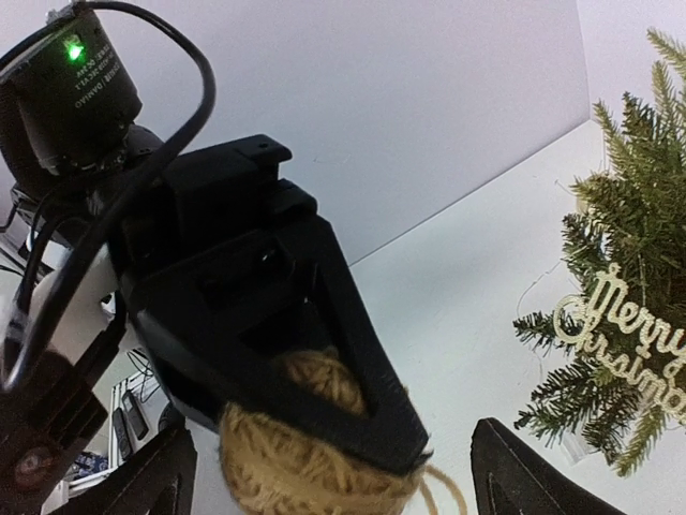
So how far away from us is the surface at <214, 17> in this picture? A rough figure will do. ~38cm
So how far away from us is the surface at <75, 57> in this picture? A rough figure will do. ~10cm
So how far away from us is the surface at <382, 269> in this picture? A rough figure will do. ~67cm
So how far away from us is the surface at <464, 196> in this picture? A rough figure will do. ~68cm
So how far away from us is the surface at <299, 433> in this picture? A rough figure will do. ~8cm
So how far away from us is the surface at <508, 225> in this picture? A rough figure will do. ~59cm
